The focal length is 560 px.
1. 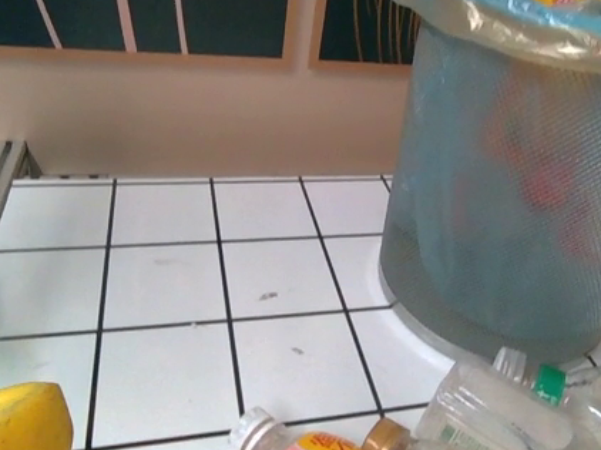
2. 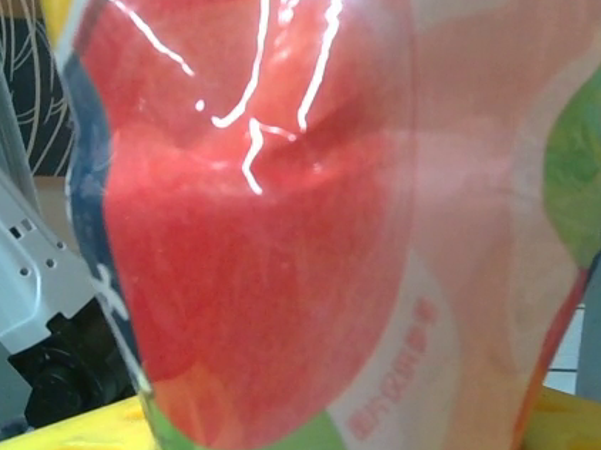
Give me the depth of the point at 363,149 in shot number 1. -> It's roughly 735 mm from the lens.
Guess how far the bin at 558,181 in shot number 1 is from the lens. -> 326 mm or so.
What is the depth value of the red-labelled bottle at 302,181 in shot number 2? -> Estimated at 52 mm.
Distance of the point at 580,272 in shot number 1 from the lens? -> 364 mm or so.
